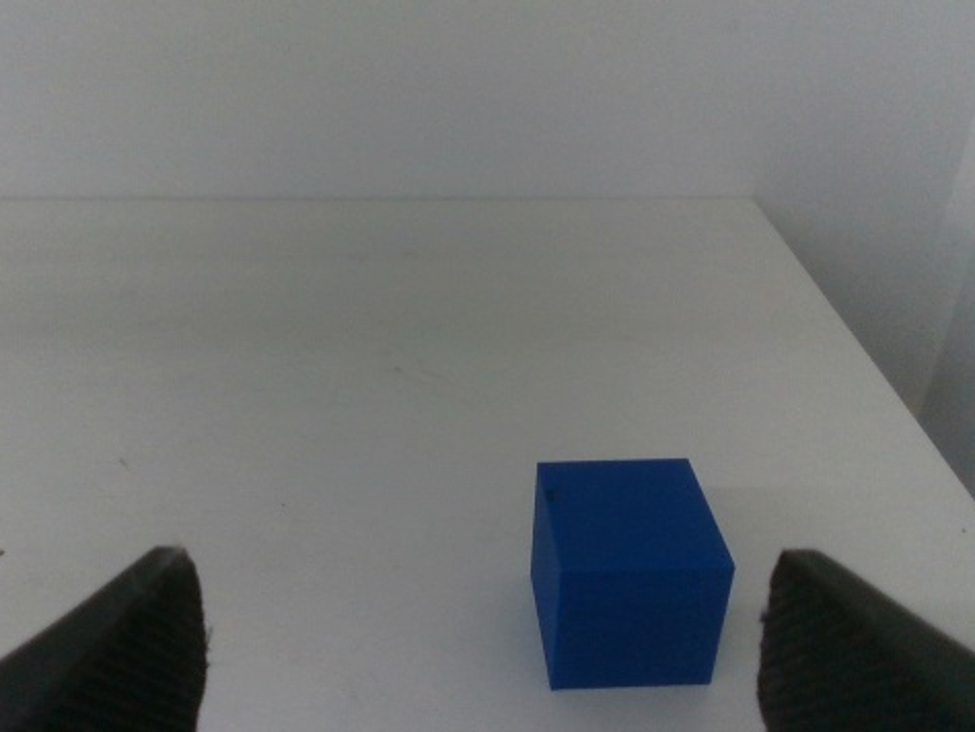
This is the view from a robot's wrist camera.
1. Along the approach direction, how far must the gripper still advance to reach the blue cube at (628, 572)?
roughly 4.8 inches
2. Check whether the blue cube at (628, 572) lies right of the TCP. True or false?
true
